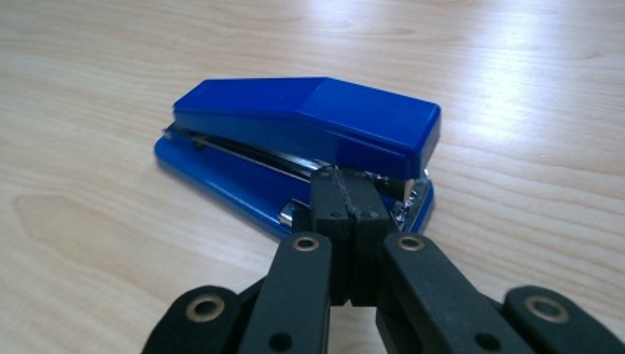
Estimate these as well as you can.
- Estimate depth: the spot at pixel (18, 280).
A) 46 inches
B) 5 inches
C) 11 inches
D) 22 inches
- B
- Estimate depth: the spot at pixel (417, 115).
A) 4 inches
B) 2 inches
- A
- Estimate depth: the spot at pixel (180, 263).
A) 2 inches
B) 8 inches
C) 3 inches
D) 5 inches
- D
